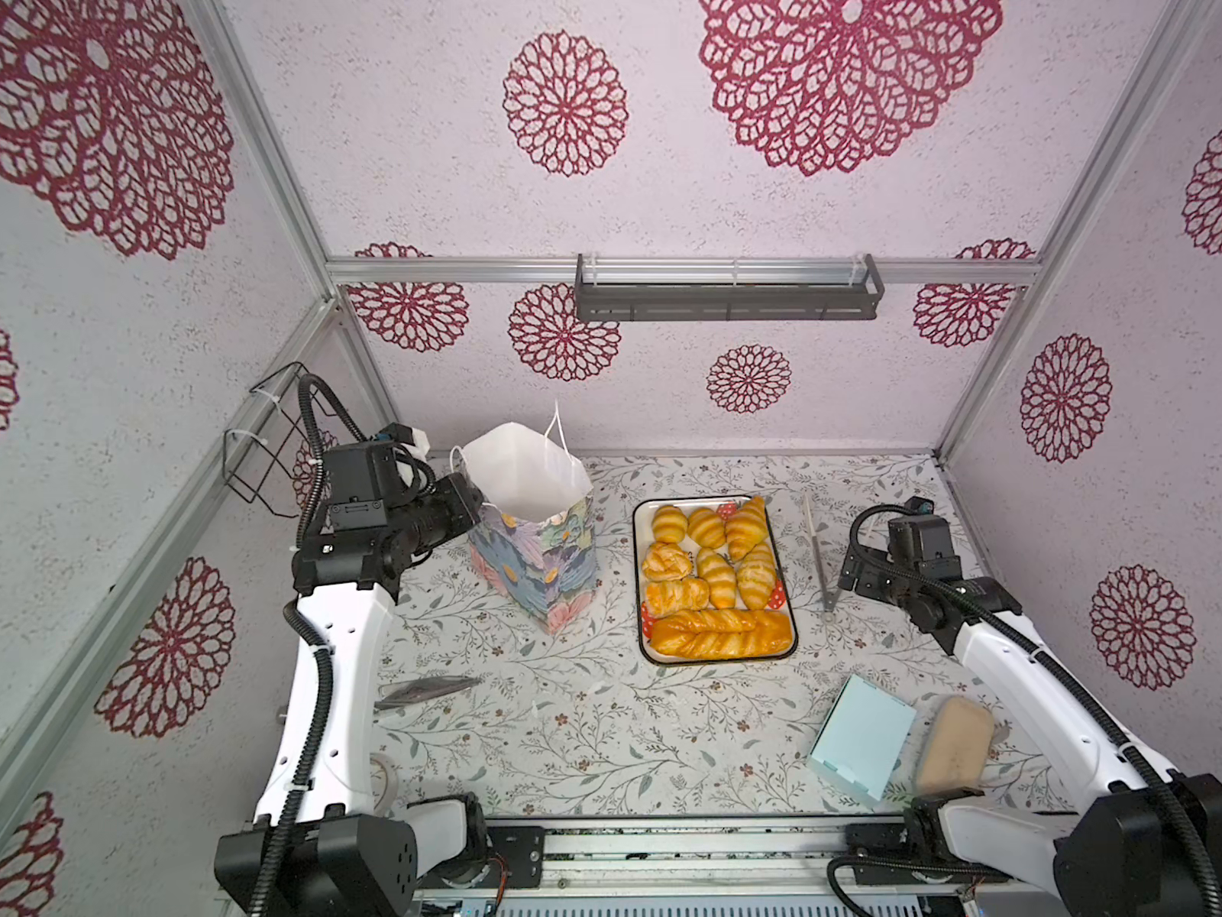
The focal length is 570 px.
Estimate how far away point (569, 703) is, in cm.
89.9
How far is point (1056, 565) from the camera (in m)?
0.958
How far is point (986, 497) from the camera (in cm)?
117.2
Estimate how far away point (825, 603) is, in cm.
98.8
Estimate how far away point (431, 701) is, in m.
0.891
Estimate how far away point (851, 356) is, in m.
1.110
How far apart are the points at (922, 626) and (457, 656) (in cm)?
71.2
